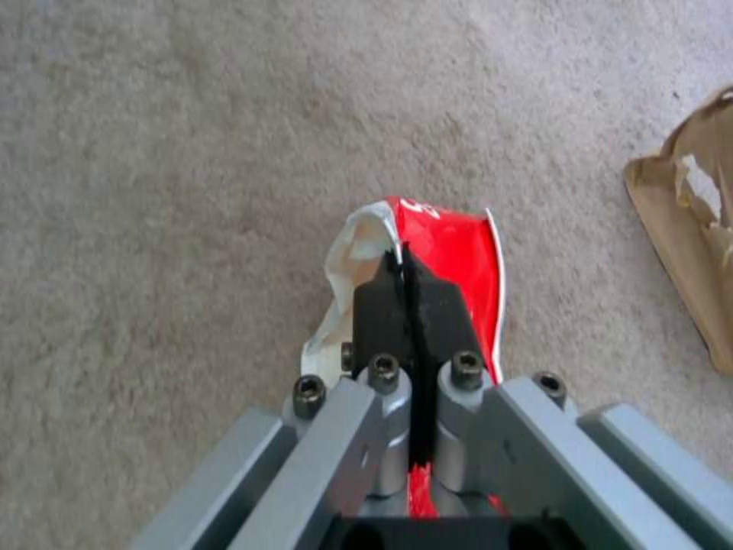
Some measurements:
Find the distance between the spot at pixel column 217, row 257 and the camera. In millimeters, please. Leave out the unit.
161
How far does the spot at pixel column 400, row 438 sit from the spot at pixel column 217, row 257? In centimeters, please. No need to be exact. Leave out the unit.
11
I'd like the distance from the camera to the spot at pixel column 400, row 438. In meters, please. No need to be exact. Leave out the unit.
0.09
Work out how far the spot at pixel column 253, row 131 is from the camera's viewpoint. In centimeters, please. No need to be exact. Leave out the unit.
18
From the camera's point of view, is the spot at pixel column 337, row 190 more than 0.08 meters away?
Yes.
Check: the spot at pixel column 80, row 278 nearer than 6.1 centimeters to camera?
No.
